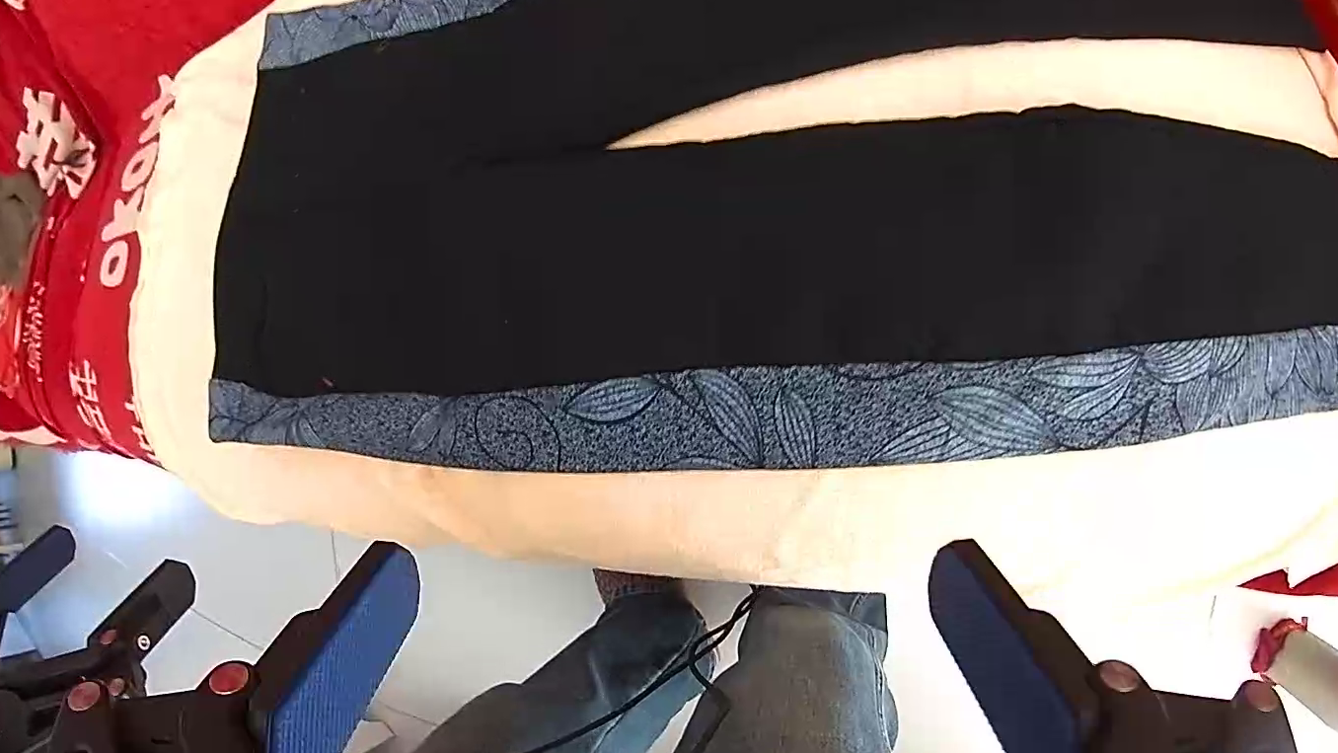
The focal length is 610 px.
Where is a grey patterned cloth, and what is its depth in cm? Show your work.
Location: (853, 414)
Opposite edges: (802, 367), (806, 467)
Size in the image = √((806 − 802)² + (467 − 367)²) = 100 px
True size ≈ 4.8 cm
Distance = focal length × true size / size in the image = 610 × 4.8 / 100 = 29.3 cm
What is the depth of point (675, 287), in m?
0.30
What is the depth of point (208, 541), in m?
1.12
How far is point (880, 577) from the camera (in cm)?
28.0
